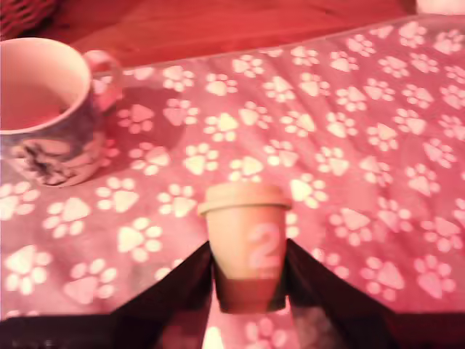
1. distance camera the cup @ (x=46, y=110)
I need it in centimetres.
About 27.4 centimetres from the camera.
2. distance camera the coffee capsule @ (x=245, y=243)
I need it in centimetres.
About 10.6 centimetres from the camera.
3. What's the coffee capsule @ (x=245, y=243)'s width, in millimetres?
It measures about 26 millimetres.
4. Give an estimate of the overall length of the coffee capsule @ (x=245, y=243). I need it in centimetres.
Best guess, 4.2 centimetres.
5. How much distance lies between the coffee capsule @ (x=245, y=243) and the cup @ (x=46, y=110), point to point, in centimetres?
Just about 24.5 centimetres.
